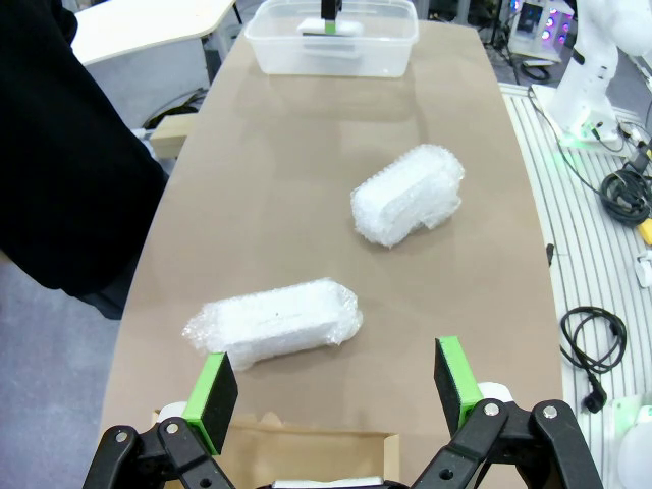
Question: In terms of distance to the camera, which is greater: the spot at (137, 272) or the spot at (222, 349)? Answer in JSON.
Answer: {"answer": "spot at (137, 272)"}

Question: Distance of the spot at (110, 115) from the lens (centimeters)? No need to be exact. Answer in JSON.
Answer: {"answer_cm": 57}

Question: Which is at less depth: the spot at (373, 440) or the spot at (160, 88)? Answer in JSON.
Answer: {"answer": "spot at (373, 440)"}

Question: How far away from the viewer does the spot at (317, 194) sit (centimeters)? No need to be exact. Answer in JSON.
Answer: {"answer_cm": 54}

Question: Find the distance between the spot at (60, 411) and the camera. [centimeters] No need to be exact. Answer in JSON.
Answer: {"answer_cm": 126}

Question: Using depth, how far is the spot at (110, 115) from the spot at (373, 440) (centimeters)? No need to be exact. Answer in JSON.
Answer: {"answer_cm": 68}

